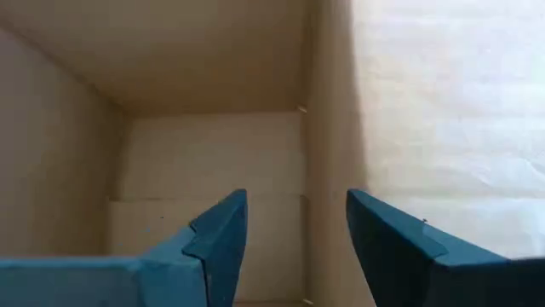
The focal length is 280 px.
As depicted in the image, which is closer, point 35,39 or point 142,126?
point 35,39

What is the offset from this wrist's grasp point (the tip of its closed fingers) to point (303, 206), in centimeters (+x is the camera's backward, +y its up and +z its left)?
(-18.0, -3.4, -2.0)

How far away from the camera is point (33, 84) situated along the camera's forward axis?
214 mm

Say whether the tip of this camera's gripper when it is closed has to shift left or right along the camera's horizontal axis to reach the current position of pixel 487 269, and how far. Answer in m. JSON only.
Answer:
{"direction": "right", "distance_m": 0.025}

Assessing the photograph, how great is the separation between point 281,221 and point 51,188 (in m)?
0.209

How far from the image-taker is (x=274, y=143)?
1.018 feet

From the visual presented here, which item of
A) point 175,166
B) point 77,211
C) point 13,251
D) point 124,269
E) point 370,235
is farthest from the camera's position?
point 175,166

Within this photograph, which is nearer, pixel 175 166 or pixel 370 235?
pixel 370 235

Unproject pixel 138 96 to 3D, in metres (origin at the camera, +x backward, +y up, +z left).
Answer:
(-0.288, 0.062, 0.143)

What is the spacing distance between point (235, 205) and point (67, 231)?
0.246m

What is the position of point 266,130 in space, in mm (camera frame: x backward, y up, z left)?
(-315, 29, 9)

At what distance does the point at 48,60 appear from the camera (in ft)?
0.741

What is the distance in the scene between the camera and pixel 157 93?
0.283 meters

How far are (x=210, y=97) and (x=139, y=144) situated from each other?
0.346 ft

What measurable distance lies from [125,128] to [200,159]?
3.94 inches

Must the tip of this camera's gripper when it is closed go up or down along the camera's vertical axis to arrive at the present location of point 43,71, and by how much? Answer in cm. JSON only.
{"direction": "up", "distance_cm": 8.8}

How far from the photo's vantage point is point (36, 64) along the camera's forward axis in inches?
8.50

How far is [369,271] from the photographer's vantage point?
0.283 ft

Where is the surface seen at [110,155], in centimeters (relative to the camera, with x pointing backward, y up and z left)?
(-30.0, 0.1, 18.0)

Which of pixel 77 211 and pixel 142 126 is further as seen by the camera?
pixel 142 126

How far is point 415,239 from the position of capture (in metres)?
0.066

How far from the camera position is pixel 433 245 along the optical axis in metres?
0.063

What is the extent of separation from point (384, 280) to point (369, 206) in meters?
0.021

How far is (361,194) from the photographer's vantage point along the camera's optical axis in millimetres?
98

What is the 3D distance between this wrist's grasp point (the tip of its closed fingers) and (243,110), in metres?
0.223

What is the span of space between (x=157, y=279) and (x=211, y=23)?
0.635ft

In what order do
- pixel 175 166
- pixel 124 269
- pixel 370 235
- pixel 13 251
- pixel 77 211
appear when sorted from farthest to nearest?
1. pixel 175 166
2. pixel 77 211
3. pixel 13 251
4. pixel 370 235
5. pixel 124 269
